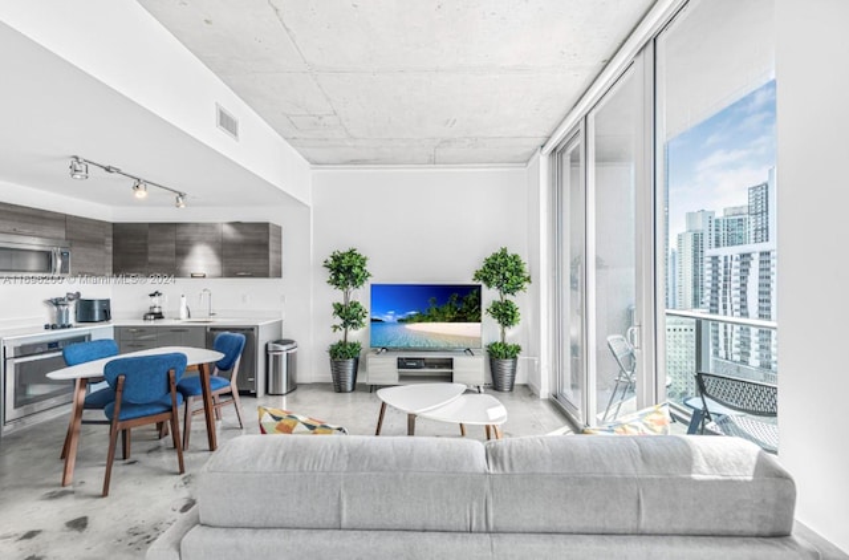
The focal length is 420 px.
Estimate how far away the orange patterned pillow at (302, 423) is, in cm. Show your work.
Endpoints: (257, 422), (345, 429)
Physical size ≈ 31.2 cm
Size in the image = √((345 − 257)² + (429 − 422)²) = 88 px
Depth = focal length × physical size / size in the image = 420 × 31.2 / 88 = 148.9 cm
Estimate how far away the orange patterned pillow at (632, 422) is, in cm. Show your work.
Endpoints: (583, 432), (669, 408)
Physical size ≈ 32.6 cm
Size in the image = √((669 − 583)² + (432 − 408)²) = 89 px
Depth = focal length × physical size / size in the image = 420 × 32.6 / 89 = 153.8 cm
